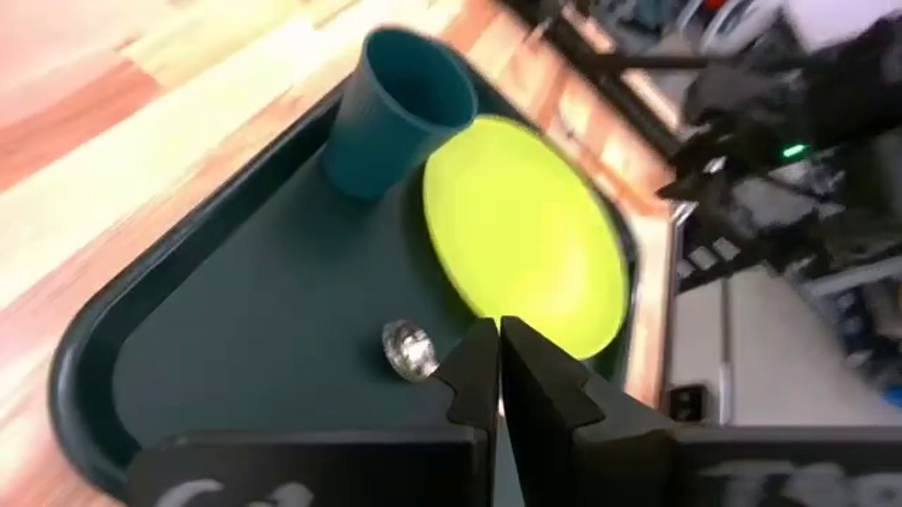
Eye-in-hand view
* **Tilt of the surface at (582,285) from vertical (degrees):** 81 deg
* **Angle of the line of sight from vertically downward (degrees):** 43 deg
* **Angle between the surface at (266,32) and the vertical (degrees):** 90 deg
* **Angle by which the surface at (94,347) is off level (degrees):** 59 deg
